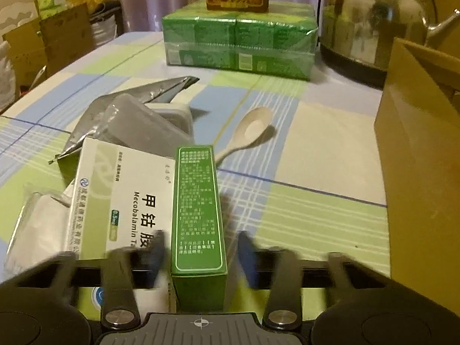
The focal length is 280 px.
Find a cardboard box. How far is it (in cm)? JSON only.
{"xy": [198, 257], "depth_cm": 11.7}
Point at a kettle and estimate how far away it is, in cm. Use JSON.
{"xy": [369, 6], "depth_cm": 34.2}
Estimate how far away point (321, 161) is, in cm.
27.3
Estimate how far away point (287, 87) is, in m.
0.40
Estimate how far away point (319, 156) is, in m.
0.28
